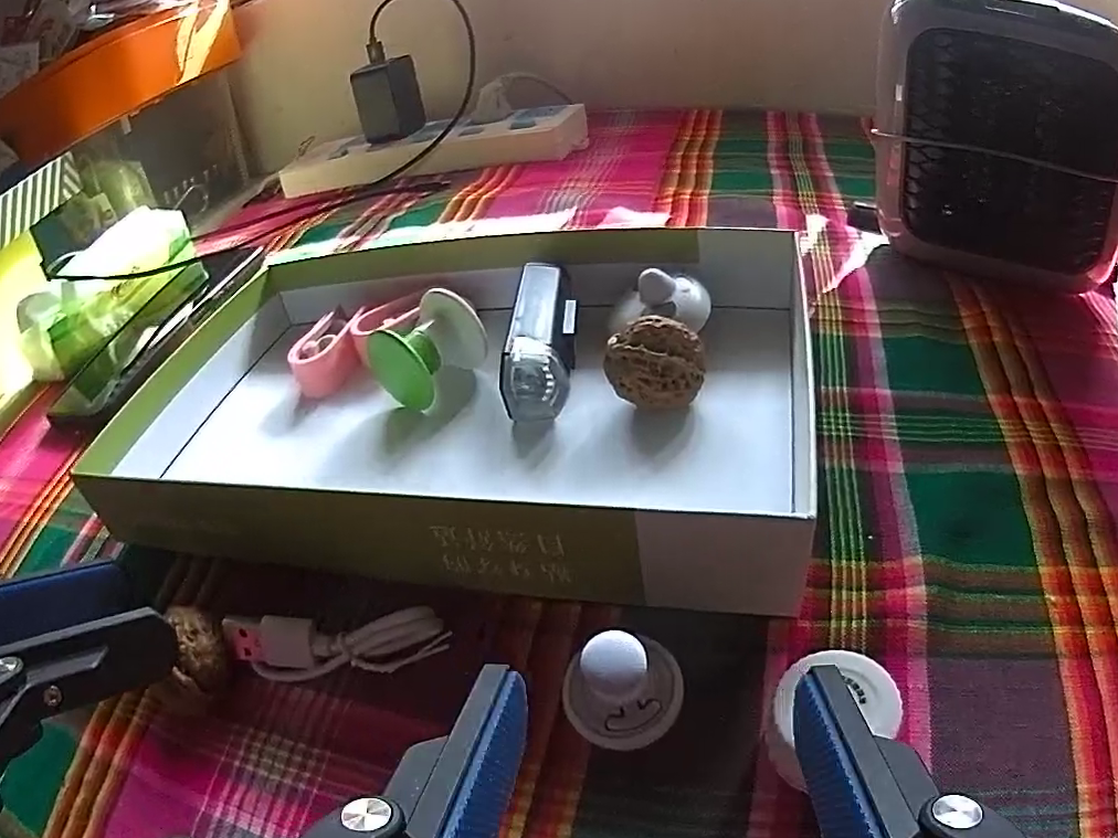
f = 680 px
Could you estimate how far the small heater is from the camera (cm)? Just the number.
20.6
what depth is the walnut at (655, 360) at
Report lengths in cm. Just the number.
20.1
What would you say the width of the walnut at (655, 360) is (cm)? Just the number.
3.1
